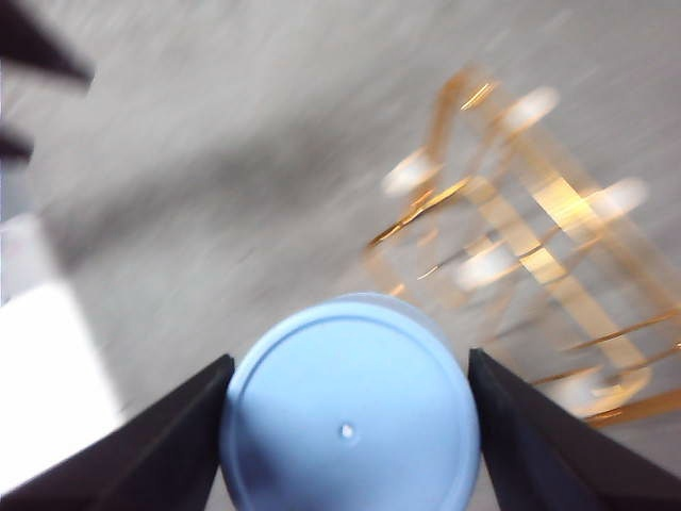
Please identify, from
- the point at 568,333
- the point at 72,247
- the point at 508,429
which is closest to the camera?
the point at 508,429

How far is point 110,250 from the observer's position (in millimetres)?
457

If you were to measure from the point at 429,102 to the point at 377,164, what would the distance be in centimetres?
9.4

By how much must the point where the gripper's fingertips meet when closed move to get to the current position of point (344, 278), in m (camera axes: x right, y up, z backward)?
(-0.005, 0.007, -0.313)

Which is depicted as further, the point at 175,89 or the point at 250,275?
the point at 175,89

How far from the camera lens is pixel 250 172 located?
0.49 metres

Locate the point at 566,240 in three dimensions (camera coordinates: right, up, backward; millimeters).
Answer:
(198, 13, -439)

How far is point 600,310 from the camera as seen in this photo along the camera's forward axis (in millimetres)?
412

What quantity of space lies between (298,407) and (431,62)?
503 mm

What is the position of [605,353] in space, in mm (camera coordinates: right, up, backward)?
(212, -82, -398)

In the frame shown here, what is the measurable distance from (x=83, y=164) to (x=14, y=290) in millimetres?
142

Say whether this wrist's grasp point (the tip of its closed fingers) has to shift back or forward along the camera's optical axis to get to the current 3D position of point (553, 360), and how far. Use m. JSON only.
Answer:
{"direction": "forward", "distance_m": 0.274}

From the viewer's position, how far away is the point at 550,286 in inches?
16.62

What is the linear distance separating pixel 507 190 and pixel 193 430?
42.2cm

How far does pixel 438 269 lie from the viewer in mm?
435

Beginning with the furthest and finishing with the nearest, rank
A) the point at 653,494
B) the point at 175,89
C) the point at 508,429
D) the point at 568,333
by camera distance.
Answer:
the point at 175,89 > the point at 568,333 > the point at 508,429 > the point at 653,494

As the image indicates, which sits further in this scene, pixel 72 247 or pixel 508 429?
pixel 72 247

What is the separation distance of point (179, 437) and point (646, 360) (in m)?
0.41

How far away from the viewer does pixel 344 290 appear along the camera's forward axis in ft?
1.41

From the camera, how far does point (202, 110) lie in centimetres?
52.2

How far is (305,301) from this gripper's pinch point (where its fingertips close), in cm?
30.8

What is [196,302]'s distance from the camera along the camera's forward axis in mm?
432

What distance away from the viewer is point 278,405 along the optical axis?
0.342 feet

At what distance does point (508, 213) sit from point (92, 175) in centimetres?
41.8

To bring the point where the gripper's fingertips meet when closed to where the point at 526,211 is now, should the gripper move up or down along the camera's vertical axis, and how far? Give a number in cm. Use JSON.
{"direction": "up", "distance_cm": 7.0}

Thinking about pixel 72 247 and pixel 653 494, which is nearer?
pixel 653 494

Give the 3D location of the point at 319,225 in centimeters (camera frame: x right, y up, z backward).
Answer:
(-2.8, 2.8, -45.9)
